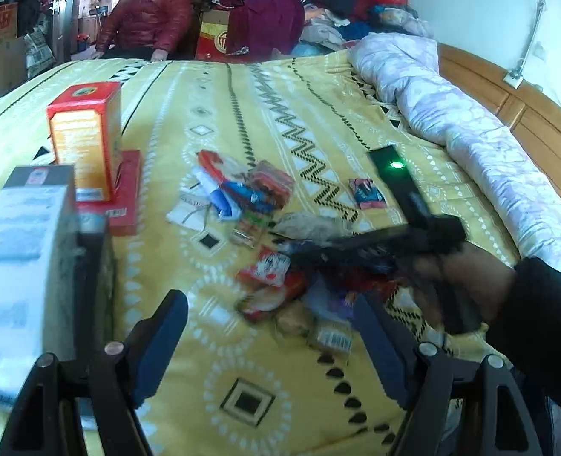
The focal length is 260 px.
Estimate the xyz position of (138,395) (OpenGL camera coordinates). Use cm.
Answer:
(-4.1, -5.0, -5.7)

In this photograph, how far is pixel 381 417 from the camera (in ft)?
0.647

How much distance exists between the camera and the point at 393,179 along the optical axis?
0.756ft

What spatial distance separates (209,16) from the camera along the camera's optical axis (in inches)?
46.39

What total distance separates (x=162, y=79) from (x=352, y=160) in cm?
65.1

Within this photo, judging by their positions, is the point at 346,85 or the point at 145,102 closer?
the point at 145,102

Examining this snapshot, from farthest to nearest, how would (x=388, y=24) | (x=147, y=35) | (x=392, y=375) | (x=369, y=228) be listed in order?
(x=388, y=24), (x=147, y=35), (x=369, y=228), (x=392, y=375)

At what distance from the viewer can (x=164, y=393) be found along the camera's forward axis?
0.172 meters

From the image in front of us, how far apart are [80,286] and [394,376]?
0.204 metres

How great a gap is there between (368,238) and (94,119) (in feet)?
0.994

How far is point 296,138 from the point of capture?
1.940 feet

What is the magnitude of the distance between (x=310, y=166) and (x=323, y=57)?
3.347ft

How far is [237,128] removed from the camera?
1.804ft

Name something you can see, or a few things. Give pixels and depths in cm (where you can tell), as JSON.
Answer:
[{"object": "rolled lilac quilt", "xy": [463, 138], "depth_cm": 60.2}, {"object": "red jacket", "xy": [152, 15]}, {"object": "flat red box", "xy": [127, 198], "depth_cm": 30.8}, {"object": "yellow patterned bedspread", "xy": [254, 411], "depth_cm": 18.4}, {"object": "single dark packet", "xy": [367, 194], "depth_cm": 46.7}, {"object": "wooden headboard", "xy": [527, 121]}]

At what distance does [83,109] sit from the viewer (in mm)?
193

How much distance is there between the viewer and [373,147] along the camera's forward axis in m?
0.667

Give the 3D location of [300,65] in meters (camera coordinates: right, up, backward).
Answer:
(0.111, 0.836, -1.169)

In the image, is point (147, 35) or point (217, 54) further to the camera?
point (217, 54)
